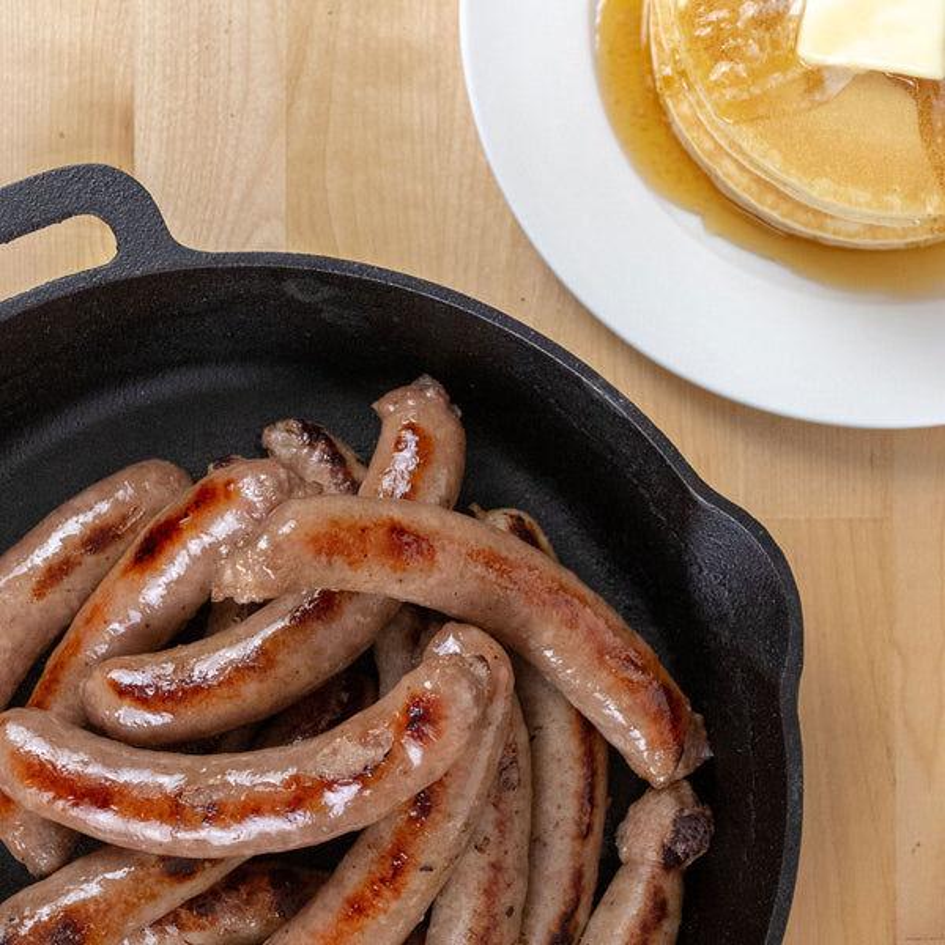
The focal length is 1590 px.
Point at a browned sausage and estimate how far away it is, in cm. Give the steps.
Pixel: (484, 600)
Endpoints: (281, 511), (701, 718)
Size in the image = √((701 - 281)² + (718 - 511)²) = 468 px
Actual size ≈ 10.8 cm
Distance from the camera = focal length · actual size / size in the image = 1590 · 10.8 / 468 = 36.7 cm
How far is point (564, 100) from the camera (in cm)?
41.9
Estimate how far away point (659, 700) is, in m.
0.378
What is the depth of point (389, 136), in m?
0.435
